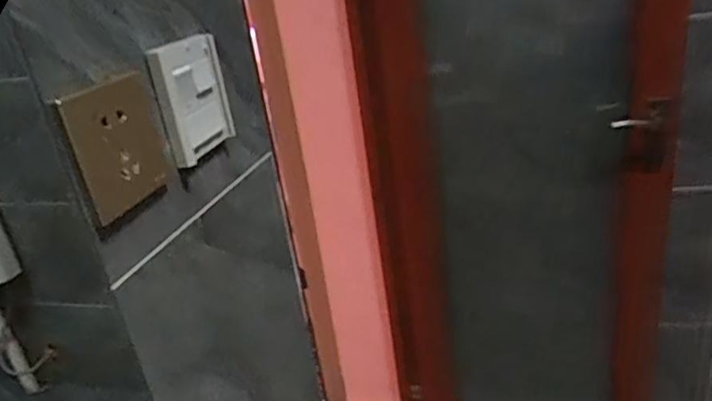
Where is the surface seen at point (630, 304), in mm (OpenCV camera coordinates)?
(683, 260, 1360)

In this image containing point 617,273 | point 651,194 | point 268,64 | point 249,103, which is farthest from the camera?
point 268,64

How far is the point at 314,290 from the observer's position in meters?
1.53

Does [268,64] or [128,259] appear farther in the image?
[268,64]

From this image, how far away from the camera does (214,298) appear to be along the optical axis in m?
0.54

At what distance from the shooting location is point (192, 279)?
1.648 feet

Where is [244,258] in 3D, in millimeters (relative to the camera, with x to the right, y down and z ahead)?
(-118, 62, 595)

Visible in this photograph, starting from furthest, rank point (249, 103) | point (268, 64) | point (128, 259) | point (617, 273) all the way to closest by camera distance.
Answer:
point (268, 64) → point (617, 273) → point (249, 103) → point (128, 259)

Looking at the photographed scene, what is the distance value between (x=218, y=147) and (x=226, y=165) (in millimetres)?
22

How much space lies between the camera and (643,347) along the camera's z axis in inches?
55.72

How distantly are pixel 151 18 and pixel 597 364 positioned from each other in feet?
4.50

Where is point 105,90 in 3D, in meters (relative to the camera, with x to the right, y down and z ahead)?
(-0.172, -0.075, 0.392)

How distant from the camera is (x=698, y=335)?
4.580 ft

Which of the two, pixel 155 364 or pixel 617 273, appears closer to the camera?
pixel 155 364

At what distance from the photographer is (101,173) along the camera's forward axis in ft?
1.28

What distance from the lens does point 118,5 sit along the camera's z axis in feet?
1.38

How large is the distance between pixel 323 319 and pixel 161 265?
1157mm

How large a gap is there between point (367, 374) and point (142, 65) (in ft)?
4.44

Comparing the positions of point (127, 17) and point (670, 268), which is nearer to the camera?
point (127, 17)

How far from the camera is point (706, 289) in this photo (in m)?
1.34

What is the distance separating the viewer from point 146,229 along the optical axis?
43.8cm

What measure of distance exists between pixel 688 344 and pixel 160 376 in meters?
1.42

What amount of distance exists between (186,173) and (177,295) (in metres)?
0.10
